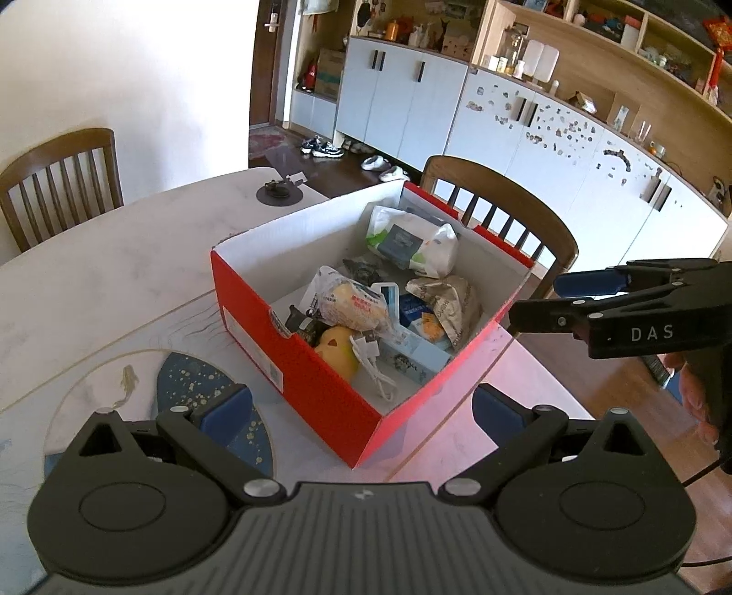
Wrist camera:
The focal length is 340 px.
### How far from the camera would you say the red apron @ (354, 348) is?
not in the image

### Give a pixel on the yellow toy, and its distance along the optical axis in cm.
(339, 350), 30.2 cm

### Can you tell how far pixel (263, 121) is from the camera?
around 282.7 cm

